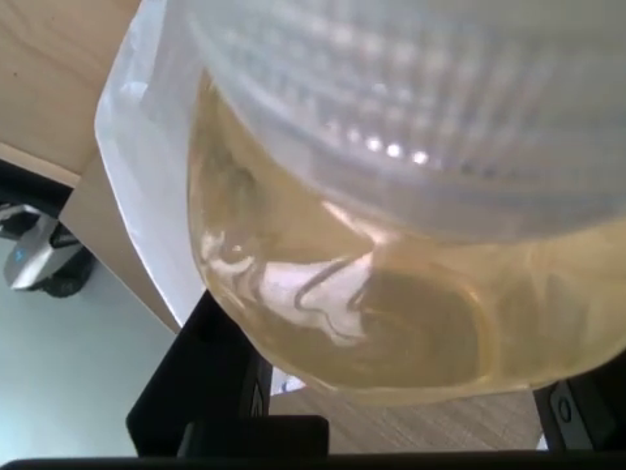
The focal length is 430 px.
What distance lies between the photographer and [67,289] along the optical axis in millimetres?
1640

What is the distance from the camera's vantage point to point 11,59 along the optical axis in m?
0.525

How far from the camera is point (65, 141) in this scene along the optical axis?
598 millimetres

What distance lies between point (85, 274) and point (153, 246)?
160.3 centimetres

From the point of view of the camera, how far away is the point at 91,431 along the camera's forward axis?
138.7 centimetres

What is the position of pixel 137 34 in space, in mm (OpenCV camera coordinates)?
(-108, -125, 275)

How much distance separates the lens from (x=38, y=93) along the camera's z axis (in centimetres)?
55.6

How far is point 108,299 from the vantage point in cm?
158.2

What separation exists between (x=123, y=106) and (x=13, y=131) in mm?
380

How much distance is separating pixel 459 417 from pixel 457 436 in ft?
0.037

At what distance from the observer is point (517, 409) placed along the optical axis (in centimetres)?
24.2

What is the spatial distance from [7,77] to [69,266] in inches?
48.90

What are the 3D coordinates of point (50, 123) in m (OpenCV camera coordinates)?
(-0.336, -0.144, 0.578)

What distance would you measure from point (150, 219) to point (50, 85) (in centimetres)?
41.7

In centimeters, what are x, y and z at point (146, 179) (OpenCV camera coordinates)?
(-10.0, -3.4, 26.9)

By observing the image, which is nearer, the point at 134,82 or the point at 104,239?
the point at 134,82

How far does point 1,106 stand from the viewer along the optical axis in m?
0.541

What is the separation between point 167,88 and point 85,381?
1494mm

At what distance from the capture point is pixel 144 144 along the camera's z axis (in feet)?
0.906

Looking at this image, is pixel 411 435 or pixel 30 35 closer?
pixel 411 435

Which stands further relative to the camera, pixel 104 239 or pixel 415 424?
pixel 104 239
